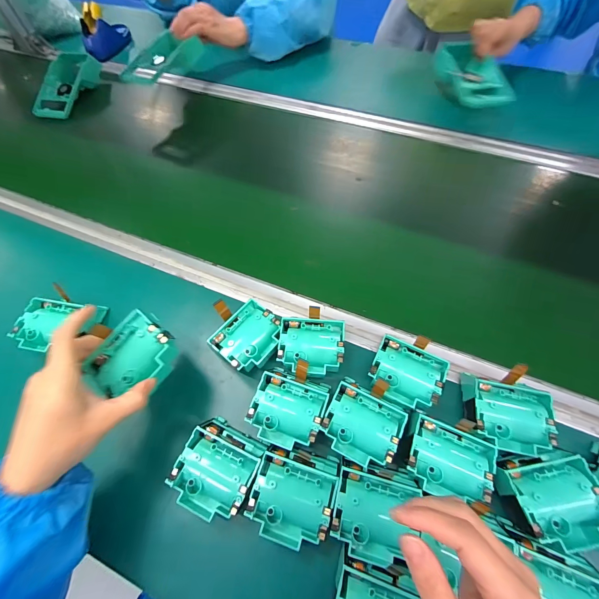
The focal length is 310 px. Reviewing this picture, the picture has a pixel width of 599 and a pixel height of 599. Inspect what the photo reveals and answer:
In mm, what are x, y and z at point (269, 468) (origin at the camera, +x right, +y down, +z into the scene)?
(-29, 162, 300)

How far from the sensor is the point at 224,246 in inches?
32.17

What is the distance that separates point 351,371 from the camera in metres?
0.375

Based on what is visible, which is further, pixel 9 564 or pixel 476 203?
pixel 476 203

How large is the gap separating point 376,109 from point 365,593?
41.71 inches

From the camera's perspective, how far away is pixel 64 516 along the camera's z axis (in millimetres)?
237

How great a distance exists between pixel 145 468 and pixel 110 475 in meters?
0.036

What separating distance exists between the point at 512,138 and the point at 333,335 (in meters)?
0.911

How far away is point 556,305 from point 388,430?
0.451 m

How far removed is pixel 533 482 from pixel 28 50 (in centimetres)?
132.3

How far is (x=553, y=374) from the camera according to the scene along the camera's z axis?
554 millimetres

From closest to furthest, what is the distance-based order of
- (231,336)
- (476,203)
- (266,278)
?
(231,336), (476,203), (266,278)

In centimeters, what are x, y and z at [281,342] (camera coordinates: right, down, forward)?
(-2.1, 4.8, 35.7)

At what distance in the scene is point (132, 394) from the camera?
0.267m

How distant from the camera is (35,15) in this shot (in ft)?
2.605

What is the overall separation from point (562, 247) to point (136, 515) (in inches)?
28.85

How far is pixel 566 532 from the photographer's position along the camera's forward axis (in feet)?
0.866

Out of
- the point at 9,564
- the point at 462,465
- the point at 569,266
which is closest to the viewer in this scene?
the point at 9,564

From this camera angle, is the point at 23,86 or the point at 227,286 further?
the point at 23,86

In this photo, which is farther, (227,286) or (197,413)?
(227,286)

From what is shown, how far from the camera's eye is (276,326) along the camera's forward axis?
1.205ft

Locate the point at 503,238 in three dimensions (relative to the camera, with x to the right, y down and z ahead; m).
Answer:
(0.423, -0.127, 0.651)

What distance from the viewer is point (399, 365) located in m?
0.338
